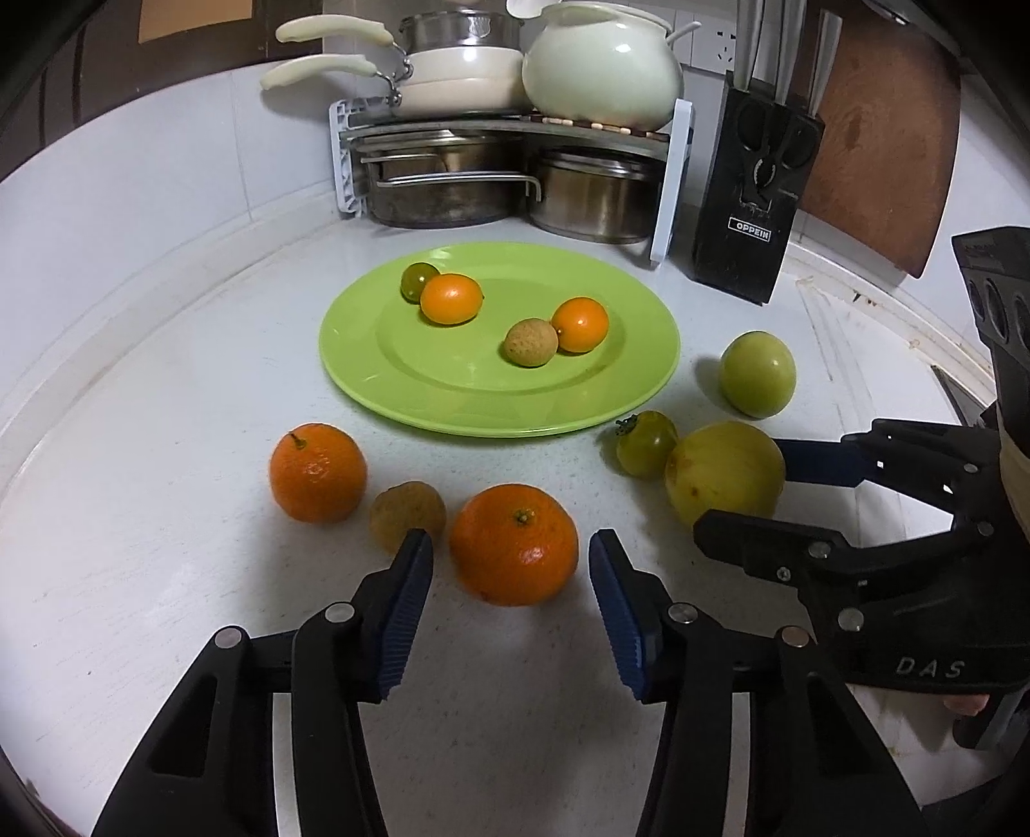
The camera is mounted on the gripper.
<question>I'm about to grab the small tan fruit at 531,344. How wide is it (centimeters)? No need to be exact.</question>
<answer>3 centimeters</answer>
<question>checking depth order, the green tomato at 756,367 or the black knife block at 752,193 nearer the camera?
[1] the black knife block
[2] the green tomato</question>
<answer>[2]</answer>
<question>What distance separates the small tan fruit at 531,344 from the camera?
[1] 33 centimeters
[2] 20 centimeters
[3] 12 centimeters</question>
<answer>[2]</answer>
